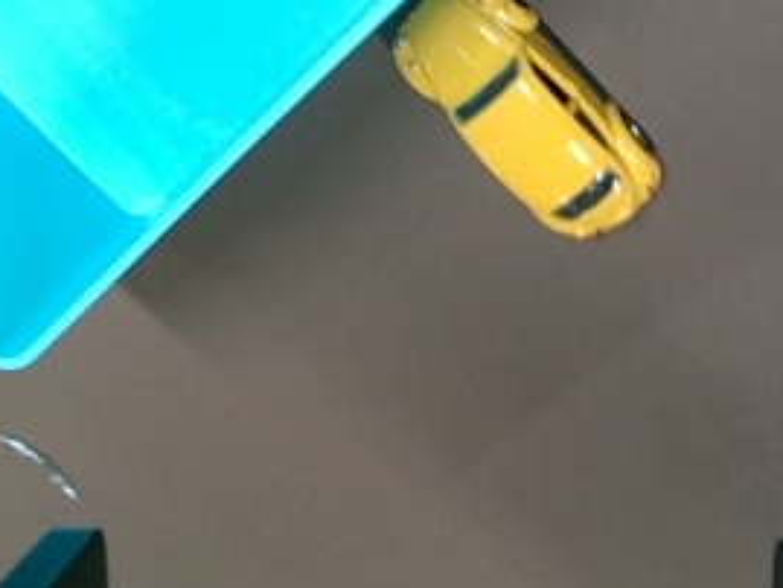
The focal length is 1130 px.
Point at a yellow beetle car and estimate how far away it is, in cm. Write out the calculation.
Position in the image: (475, 48)
Edge pixels: (477, 152), (575, 61)
Size in pixels = √((575 − 477)² + (152 − 61)²) = 134 px
True size ≈ 4.8 cm
Distance from the camera = focal length × true size / size in pixels = 1130 × 4.8 / 134 = 40.5 cm
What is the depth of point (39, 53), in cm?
43.0
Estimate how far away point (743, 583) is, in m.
0.47
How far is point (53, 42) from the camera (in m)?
0.43
